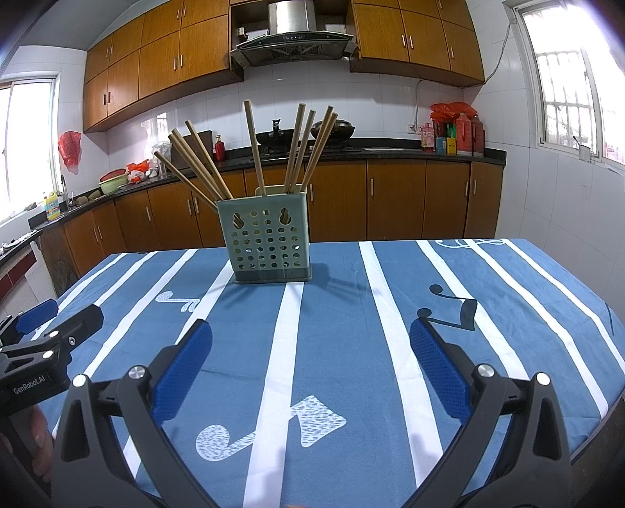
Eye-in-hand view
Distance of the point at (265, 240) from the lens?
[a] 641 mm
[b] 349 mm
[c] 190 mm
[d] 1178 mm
[b]
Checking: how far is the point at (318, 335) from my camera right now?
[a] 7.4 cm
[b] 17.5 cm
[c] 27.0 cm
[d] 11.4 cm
[c]
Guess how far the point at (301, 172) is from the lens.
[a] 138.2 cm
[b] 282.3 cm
[a]
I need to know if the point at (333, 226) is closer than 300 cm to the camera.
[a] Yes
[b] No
[a]
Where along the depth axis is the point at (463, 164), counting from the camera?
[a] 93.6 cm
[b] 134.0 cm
[b]
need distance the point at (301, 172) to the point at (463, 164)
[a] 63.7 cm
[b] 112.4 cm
[b]
